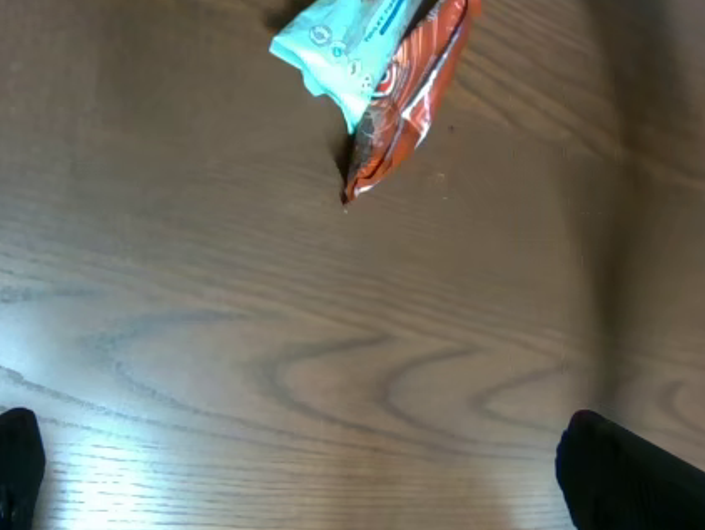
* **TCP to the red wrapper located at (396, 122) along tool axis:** 0.30 metres.
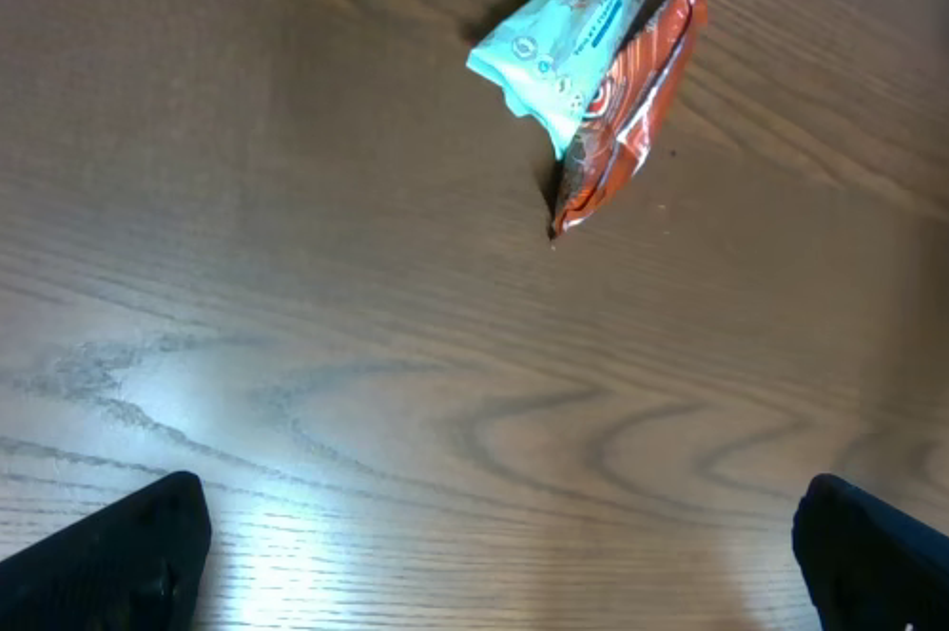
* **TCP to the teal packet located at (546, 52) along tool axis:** 0.29 metres.
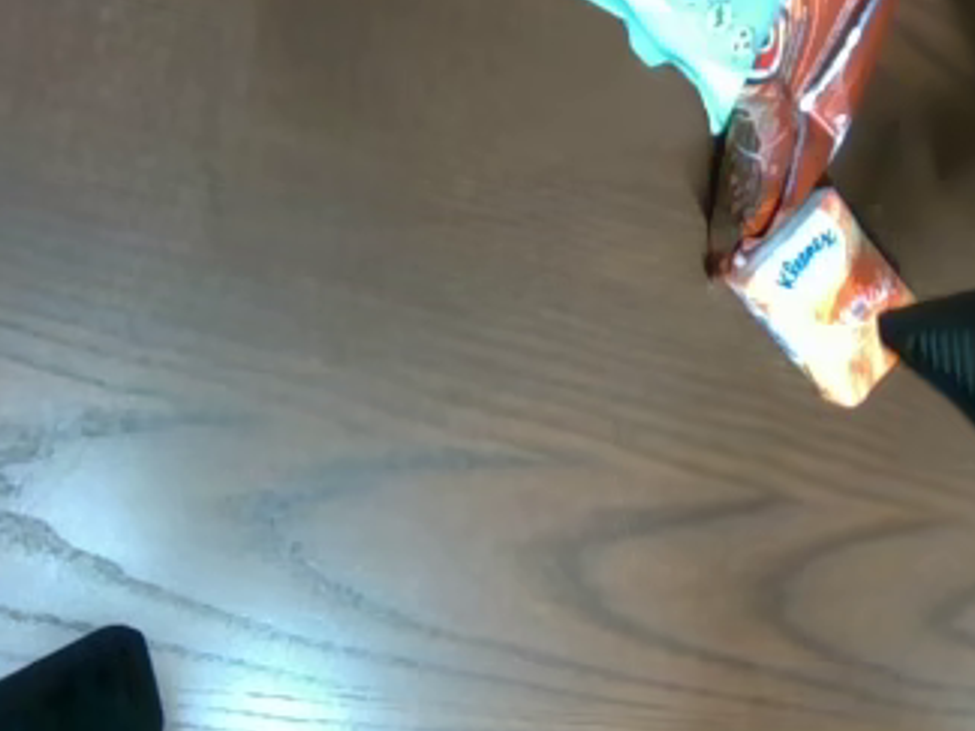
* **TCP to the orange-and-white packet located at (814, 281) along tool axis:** 0.27 metres.
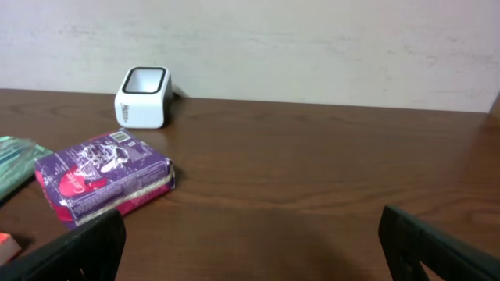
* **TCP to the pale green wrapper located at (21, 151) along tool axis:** 0.23 metres.
